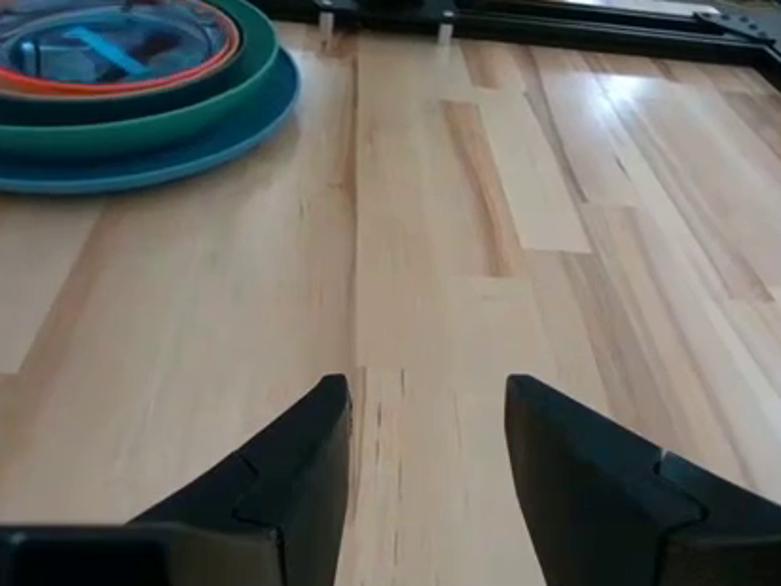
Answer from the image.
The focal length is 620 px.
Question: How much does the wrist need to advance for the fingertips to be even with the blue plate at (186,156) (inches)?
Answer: 10.1

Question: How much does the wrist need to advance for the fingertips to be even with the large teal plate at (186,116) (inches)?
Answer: 10.1

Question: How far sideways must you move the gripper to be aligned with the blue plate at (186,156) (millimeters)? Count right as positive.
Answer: -121

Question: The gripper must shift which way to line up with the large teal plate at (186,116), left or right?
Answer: left

